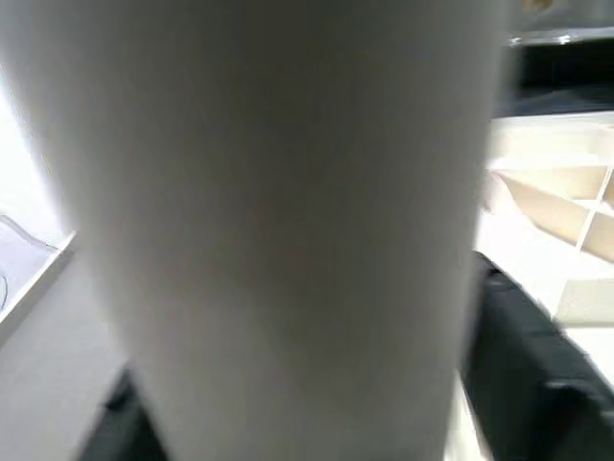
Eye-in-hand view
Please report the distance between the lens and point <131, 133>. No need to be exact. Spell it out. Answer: Two inches.
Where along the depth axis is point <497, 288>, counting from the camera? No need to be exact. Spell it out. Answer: Three inches.
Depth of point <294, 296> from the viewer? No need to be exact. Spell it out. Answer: Two inches.
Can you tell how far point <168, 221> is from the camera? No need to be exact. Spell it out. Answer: Two inches.
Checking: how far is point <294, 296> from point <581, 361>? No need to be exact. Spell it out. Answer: Two inches.
